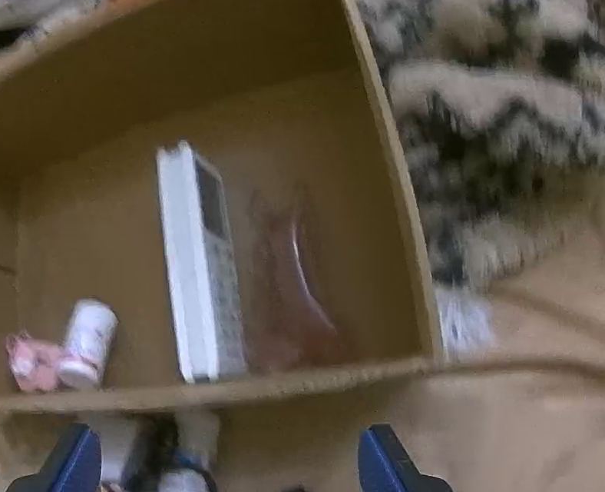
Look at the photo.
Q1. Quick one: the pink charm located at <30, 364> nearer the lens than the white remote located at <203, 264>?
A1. nope

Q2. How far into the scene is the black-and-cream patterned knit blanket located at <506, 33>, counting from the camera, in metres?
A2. about 0.23 metres

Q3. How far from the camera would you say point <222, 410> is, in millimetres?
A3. about 237 millimetres

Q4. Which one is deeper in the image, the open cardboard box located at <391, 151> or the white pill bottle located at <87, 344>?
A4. the white pill bottle

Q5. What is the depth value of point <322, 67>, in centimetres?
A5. about 28 centimetres

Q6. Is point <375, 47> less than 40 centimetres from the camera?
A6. yep

